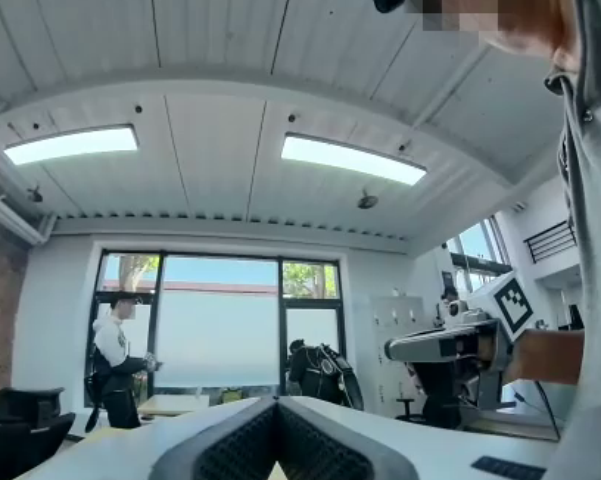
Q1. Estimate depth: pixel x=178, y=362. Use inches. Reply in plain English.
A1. Looking through the camera, pixel x=178, y=362 is about 87in away.

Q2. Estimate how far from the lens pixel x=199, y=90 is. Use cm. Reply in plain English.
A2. The distance from the camera to pixel x=199, y=90 is 120cm.

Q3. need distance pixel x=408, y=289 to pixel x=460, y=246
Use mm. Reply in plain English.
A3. The distance separating pixel x=408, y=289 and pixel x=460, y=246 is roughly 2612mm.

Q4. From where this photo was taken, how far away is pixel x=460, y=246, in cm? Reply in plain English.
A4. Looking through the camera, pixel x=460, y=246 is about 488cm away.

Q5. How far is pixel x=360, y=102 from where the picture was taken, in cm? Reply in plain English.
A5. Pixel x=360, y=102 lies at roughly 148cm from the camera.

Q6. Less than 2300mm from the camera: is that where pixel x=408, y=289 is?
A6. nope

